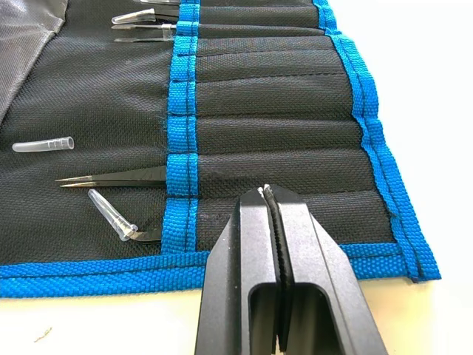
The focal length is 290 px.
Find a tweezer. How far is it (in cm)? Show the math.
Pixel: (148, 177)
Opposite edges: (61, 185), (165, 175)
Apparent size = sqrt((165 - 61)^2 + (185 - 175)^2) = 104 px
Physical size ≈ 4.1 cm
Depth = focal length * physical size / apparent size = 290 * 4.1 / 104 = 11.4 cm
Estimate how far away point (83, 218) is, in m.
0.105
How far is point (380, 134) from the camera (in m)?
0.122
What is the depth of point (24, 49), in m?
0.148
